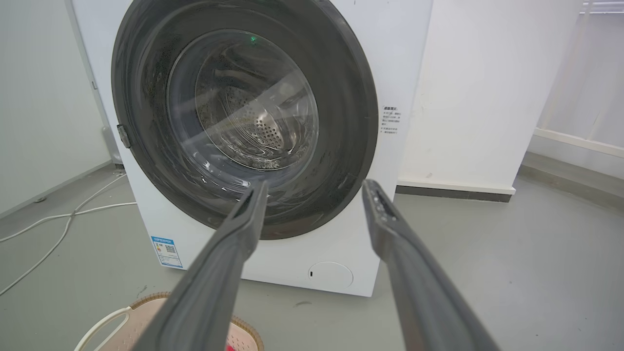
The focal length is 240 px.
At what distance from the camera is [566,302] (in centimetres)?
62.2

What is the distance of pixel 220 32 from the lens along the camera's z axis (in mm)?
389

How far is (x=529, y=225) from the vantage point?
0.921 metres

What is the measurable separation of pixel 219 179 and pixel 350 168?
287mm

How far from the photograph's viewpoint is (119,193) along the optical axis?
1128 mm

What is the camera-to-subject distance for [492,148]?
959mm

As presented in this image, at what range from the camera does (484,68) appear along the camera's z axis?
32.84 inches

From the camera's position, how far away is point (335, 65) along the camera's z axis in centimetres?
35.0

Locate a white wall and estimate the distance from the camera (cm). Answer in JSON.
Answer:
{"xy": [477, 97], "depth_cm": 88.1}

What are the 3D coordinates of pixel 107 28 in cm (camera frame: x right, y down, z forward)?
(-36.1, -26.0, 41.3)

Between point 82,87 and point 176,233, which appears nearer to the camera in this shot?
point 176,233

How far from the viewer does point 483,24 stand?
0.774 m

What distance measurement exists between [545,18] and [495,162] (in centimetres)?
52.0

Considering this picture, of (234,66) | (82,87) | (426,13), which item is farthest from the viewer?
(82,87)

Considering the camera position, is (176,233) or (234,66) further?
(176,233)

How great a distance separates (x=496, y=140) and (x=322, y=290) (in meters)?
0.889

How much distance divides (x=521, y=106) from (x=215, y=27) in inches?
41.71

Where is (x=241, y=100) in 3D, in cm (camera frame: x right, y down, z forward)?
(-13.7, -14.5, 47.7)
